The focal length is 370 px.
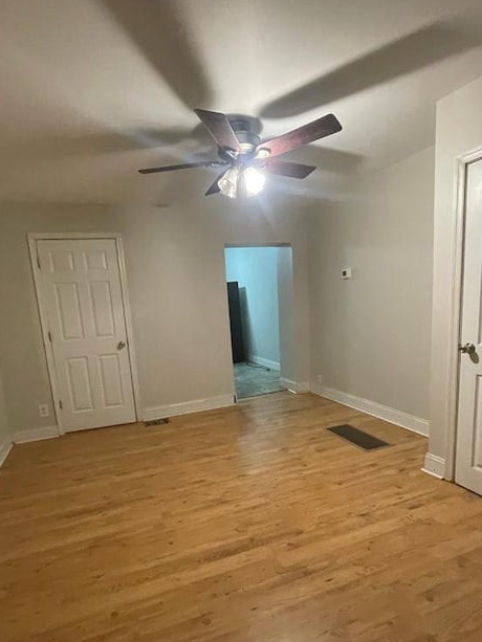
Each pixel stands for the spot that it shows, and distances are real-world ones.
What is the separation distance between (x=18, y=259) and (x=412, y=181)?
3755mm

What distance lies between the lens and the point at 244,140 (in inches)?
97.5

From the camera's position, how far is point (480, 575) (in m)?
1.64

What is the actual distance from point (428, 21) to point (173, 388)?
367 centimetres

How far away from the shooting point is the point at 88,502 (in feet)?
8.05

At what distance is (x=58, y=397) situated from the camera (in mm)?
3906

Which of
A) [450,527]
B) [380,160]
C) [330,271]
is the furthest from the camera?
[330,271]

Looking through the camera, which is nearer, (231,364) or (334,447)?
(334,447)

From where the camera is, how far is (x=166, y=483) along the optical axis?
2668 millimetres

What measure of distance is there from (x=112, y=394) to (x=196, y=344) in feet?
3.69

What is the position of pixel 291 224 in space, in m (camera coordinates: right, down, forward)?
(0.62, -1.15, 4.88)

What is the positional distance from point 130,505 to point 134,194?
9.43 ft

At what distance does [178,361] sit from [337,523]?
274 cm

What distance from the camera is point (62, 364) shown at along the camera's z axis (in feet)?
12.9

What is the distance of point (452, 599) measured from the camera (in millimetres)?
1513

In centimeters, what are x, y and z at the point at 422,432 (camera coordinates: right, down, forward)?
(165, 103, 333)

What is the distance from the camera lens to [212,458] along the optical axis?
3.07 meters

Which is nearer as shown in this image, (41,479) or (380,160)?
(41,479)

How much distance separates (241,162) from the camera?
2.53 metres

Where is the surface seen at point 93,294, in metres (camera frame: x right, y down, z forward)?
(-1.59, -0.25, 4.03)

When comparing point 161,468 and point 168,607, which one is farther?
point 161,468

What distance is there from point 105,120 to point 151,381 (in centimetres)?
270

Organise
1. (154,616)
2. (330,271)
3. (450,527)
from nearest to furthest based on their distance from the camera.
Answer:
1. (154,616)
2. (450,527)
3. (330,271)
